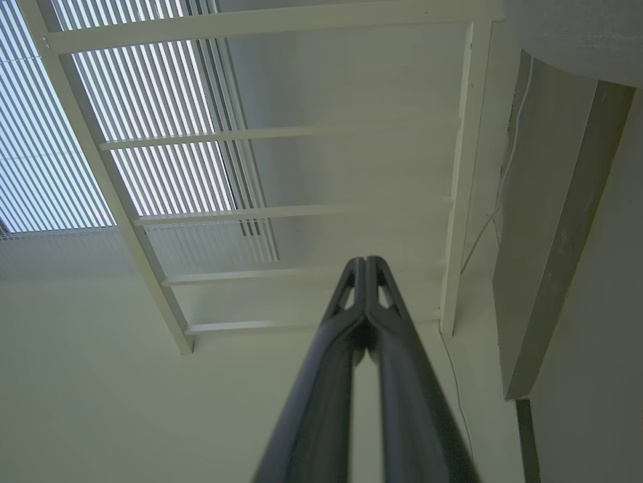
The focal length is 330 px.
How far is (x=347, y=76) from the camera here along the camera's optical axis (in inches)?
34.72

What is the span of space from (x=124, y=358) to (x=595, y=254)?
1.41 m

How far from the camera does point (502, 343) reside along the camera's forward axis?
0.96 metres

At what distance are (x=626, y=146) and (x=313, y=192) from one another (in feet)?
2.59

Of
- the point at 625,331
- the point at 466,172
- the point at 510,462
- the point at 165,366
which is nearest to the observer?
the point at 625,331

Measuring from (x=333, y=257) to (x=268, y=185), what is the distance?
0.32 metres

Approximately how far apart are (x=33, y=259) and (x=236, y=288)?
0.86 metres

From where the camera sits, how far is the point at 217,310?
3.777ft

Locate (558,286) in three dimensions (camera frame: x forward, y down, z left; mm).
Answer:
(720, 109, -563)

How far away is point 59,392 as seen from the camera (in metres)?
1.16

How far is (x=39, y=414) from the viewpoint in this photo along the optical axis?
1.13 metres

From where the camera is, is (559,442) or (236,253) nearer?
(559,442)

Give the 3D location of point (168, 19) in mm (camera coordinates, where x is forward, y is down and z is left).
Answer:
(647, -431, 298)

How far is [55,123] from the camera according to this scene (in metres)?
1.06

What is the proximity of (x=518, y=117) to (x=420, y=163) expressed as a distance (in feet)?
0.96

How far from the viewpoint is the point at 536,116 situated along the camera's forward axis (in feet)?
2.30

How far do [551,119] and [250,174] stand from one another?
0.73m

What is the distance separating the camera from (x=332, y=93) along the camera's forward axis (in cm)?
90.9

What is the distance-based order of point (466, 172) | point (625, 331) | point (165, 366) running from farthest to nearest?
1. point (165, 366)
2. point (466, 172)
3. point (625, 331)

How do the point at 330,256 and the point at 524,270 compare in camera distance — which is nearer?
the point at 524,270

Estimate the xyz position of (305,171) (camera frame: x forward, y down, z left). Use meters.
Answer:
(1.029, -0.218, 0.048)

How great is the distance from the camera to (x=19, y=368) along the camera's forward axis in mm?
1211

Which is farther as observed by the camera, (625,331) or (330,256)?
(330,256)
